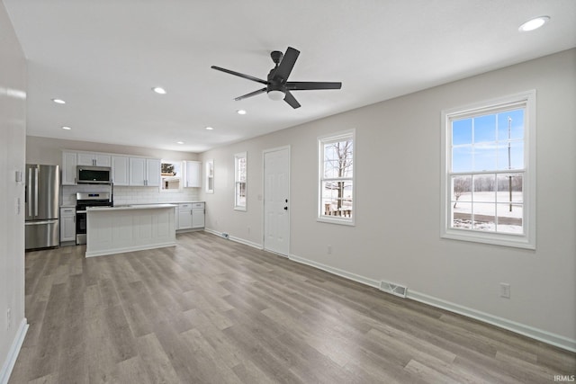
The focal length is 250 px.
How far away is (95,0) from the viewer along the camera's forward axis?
1.66 metres

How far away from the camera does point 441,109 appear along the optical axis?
2.92m

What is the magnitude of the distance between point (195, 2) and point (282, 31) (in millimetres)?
653

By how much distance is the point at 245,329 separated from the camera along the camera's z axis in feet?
7.86

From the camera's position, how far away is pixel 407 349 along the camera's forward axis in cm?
213

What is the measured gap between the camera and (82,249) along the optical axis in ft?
18.0

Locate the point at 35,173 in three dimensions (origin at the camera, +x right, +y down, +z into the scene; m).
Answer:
(-5.39, -0.40, 5.25)

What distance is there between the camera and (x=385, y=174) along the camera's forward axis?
3.44 metres

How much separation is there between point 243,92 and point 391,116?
2.02 metres

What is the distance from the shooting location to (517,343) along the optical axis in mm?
2221

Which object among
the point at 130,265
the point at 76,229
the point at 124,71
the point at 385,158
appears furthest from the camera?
the point at 76,229

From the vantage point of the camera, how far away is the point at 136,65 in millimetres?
2520

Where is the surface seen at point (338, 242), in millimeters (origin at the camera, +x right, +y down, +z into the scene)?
(830, 822, 4016)

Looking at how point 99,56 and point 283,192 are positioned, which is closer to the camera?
point 99,56

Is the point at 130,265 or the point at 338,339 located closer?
the point at 338,339

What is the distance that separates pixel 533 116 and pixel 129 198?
853 centimetres

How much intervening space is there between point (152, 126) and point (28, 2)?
134 inches

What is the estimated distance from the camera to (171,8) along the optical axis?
173 cm

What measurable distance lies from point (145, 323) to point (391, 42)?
139 inches

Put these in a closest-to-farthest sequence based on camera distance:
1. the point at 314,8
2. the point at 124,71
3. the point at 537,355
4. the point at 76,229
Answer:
the point at 314,8 < the point at 537,355 < the point at 124,71 < the point at 76,229

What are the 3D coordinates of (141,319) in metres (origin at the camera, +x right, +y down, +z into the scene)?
(-1.52, 1.33, 2.55)

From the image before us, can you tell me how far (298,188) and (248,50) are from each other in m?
2.85
